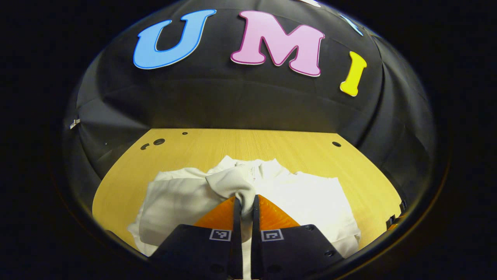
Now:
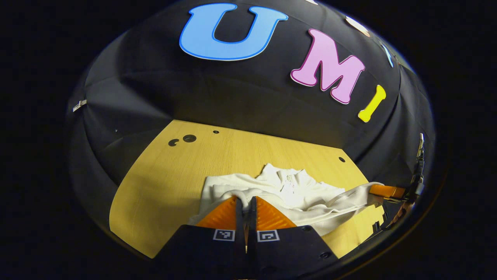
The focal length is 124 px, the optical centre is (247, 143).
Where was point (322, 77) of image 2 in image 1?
[271, 52]
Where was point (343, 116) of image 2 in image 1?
[320, 91]
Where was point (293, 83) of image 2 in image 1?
[238, 65]
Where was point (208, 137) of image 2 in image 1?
[176, 139]
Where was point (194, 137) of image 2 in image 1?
[163, 140]
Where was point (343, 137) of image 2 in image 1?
[332, 117]
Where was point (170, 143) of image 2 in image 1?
[142, 147]
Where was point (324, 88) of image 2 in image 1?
[278, 63]
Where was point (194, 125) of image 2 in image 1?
[167, 130]
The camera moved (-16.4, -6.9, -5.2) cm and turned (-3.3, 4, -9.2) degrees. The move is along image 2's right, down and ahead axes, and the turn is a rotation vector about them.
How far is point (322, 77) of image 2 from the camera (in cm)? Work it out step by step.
Same point in image 1: (271, 52)
Lens distortion: too large to triangulate
Depth by eye ≈ 33.9 cm
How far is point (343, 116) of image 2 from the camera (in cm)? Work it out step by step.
Same point in image 1: (320, 91)
Lens distortion: too large to triangulate
Depth by eye ≈ 48.3 cm
